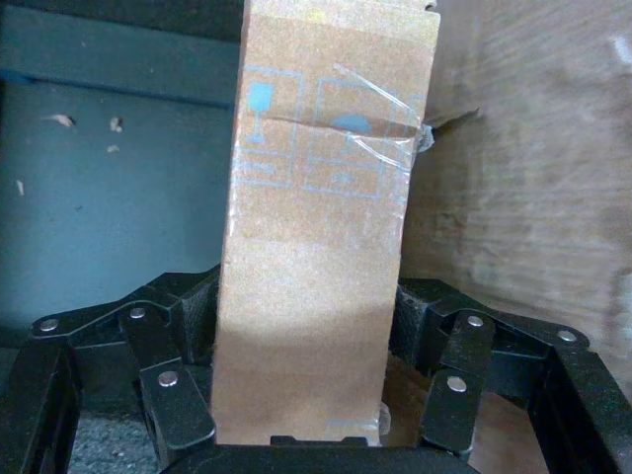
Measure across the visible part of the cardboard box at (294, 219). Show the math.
Actual span ≈ 4.9 cm
Endpoints: (228, 213), (401, 229)
Span in pixels = sqrt((401 - 228)^2 + (229 - 213)^2) = 174 px
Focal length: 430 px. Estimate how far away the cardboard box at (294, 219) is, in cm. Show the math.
Depth = focal length * actual span / span in pixels = 430 * 4.9 / 174 = 12.1 cm
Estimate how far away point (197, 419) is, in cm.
7.6
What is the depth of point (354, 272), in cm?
12.1
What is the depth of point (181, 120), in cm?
28.7
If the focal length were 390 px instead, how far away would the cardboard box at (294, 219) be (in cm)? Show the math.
Depth = focal length * actual span / span in pixels = 390 * 4.9 / 174 = 11.0 cm
